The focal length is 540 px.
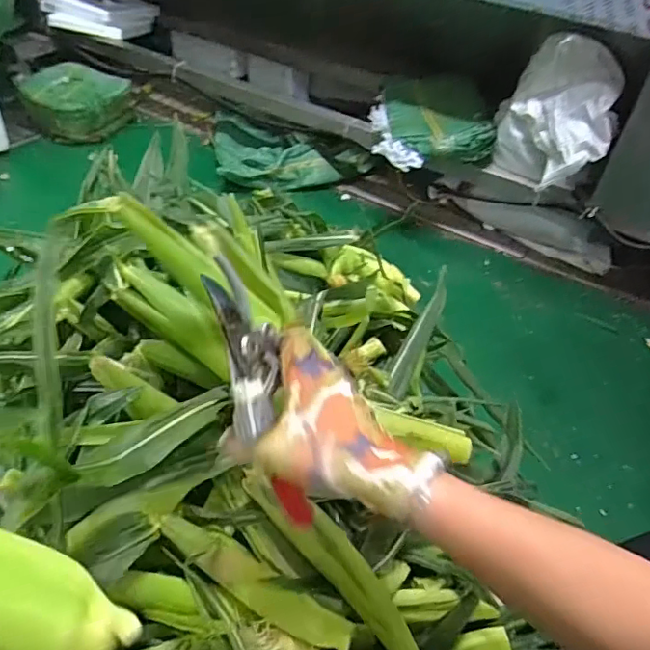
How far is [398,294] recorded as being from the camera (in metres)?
0.736

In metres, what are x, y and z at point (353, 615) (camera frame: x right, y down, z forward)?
(0.023, 0.240, 0.448)

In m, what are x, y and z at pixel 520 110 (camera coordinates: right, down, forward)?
(0.451, -0.496, 1.255)

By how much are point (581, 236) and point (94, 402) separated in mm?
1299

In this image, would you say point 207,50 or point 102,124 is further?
point 207,50

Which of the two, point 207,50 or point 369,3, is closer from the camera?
point 369,3

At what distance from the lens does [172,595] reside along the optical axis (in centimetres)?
41.6

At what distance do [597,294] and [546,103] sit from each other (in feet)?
1.649

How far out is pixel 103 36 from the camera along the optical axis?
1839mm

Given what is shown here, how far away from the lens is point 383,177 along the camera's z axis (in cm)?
163.2

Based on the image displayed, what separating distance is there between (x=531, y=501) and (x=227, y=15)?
2142 mm

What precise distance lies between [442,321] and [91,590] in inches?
43.78

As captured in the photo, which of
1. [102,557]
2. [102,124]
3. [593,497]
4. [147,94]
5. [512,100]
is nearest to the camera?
[102,557]

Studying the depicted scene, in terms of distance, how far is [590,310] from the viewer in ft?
4.573

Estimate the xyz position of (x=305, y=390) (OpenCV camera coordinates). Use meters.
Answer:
(-0.013, 0.044, 0.368)

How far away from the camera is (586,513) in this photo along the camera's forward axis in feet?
3.296

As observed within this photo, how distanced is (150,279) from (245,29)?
6.229 feet

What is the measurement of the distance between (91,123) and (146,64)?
363 millimetres

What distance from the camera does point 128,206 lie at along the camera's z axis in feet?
1.553

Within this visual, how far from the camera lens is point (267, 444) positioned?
1.176 feet

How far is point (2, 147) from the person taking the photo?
5.368 feet

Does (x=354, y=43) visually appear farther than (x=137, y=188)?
Yes

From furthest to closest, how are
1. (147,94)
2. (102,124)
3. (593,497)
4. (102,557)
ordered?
(147,94) → (102,124) → (593,497) → (102,557)
